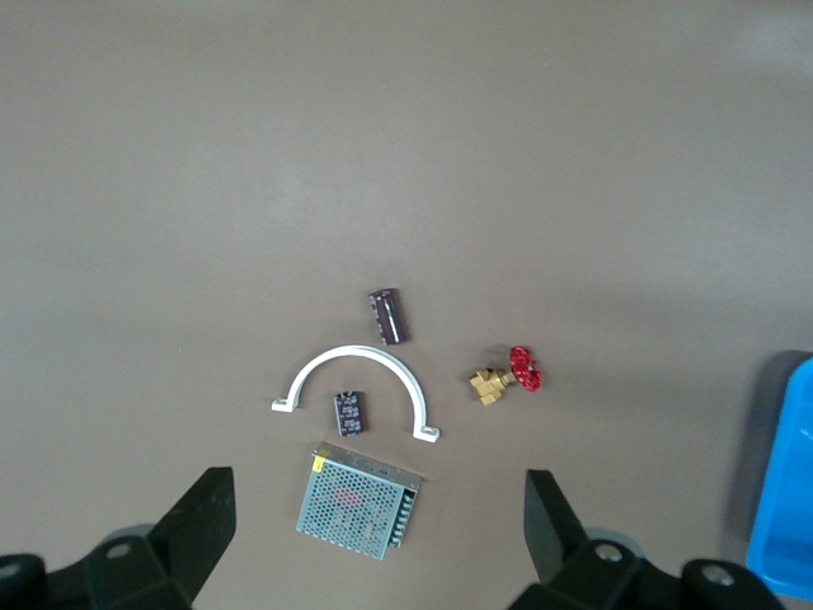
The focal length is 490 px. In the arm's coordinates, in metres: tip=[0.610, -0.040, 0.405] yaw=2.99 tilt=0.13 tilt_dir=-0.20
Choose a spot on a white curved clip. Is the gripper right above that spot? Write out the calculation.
White curved clip: pixel (424, 432)
Where the gripper would land: (448, 334)
Offset right in the image ≈ -0.027 m
Offset up in the image ≈ -0.111 m
Image right, in the arm's axes = (cos(yaw), sin(yaw)) = (cos(2.99), sin(2.99)) = (-0.989, 0.151)
Image up, in the arm's axes = (-sin(yaw), cos(yaw)) = (-0.151, -0.989)
Move = offset right × image right + offset up × image up = -0.027 × (-0.989, 0.151) + (-0.111) × (-0.151, -0.989) = (0.043, 0.106) m
Goal = tip + move = (0.610, -0.040) + (0.043, 0.106) = (0.653, 0.066) m
Distance to move = √(0.043² + 0.106²) = 0.114 m
Lined up (within 0.02 m)? 0.114 ≥ 0.02, so no
